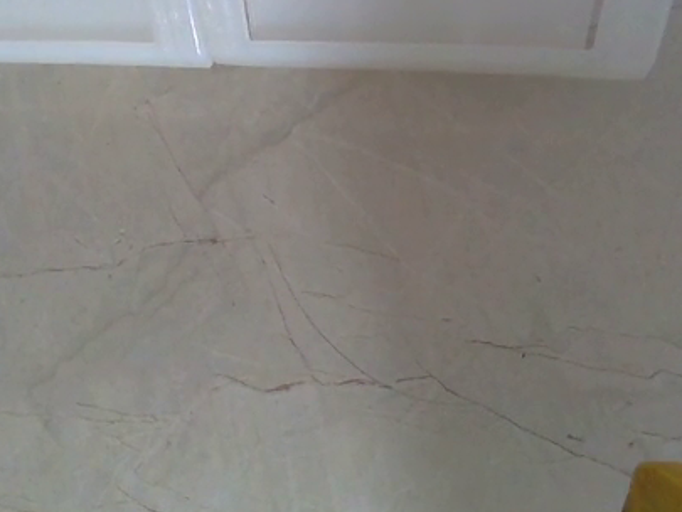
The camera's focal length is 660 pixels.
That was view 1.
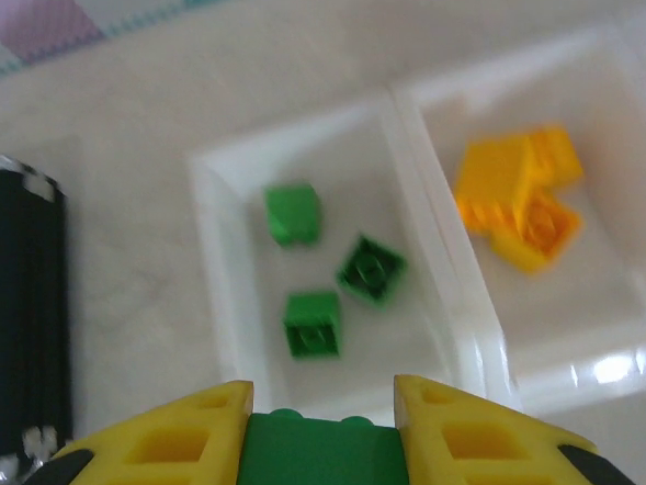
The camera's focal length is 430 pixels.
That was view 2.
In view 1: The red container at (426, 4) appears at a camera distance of 17.0 centimeters.
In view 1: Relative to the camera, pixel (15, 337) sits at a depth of 23.3 centimeters.
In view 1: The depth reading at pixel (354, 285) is 20.8 centimeters.
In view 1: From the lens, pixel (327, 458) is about 20.4 centimeters away.
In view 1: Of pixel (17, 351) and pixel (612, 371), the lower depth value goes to pixel (612, 371).
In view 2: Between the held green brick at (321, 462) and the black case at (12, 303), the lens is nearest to the held green brick.
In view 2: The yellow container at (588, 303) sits 25.9 centimeters from the camera.
